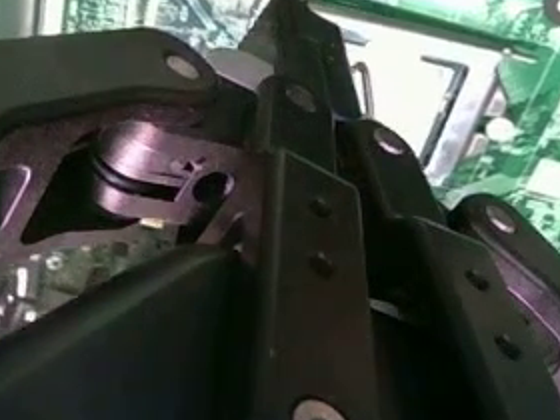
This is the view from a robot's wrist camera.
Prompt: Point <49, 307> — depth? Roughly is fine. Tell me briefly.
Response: The camera is separated from point <49, 307> by 27 centimetres.

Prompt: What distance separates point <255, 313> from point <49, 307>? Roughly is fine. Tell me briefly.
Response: The straight-line distance between point <255, 313> and point <49, 307> is 21 centimetres.

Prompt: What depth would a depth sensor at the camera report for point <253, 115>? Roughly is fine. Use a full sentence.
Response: Seen from the camera, point <253, 115> lies at a depth of 12 centimetres.

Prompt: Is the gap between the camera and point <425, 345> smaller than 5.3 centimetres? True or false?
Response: False.

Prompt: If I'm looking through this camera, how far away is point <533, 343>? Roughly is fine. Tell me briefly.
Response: The camera's distance to point <533, 343> comes out to 9 centimetres.

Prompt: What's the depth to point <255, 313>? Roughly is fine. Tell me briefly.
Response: The distance between the lens and point <255, 313> is 8 centimetres.

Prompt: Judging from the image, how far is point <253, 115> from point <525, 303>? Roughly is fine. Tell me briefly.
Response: The Euclidean distance from point <253, 115> to point <525, 303> measures 5 centimetres.

